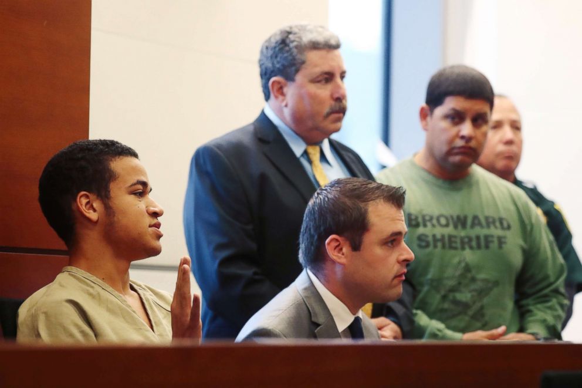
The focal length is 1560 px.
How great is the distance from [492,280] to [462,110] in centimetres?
70

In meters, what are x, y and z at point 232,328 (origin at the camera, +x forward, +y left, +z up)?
(4.85, 0.18, -0.42)

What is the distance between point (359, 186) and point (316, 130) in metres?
0.86

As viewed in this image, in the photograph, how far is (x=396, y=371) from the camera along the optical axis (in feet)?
7.06

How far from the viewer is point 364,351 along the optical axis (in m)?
2.09

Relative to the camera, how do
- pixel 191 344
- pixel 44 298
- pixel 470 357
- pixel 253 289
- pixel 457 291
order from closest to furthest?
pixel 191 344
pixel 470 357
pixel 44 298
pixel 253 289
pixel 457 291

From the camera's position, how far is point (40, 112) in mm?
4187

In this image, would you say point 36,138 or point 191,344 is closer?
point 191,344

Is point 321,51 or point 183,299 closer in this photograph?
point 183,299

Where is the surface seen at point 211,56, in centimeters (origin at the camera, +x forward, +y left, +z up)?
(691, 35, 61)

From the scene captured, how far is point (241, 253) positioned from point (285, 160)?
0.56 meters

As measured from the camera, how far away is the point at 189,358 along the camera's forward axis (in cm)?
186

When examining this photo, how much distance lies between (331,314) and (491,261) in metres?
1.76

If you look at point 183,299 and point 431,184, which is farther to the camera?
point 431,184

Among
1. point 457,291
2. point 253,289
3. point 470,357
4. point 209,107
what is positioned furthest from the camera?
point 209,107

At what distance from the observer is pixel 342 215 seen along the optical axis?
4.48m

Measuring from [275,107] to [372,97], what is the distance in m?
4.32

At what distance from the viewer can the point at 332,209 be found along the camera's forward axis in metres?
4.51

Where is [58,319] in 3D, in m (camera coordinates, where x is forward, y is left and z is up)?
(3.50, 0.52, -0.28)

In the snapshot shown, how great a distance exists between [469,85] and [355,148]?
11.2ft

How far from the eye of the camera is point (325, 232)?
4.48 m

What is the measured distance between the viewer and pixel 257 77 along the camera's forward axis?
7.23 meters

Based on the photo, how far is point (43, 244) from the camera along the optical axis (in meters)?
4.19
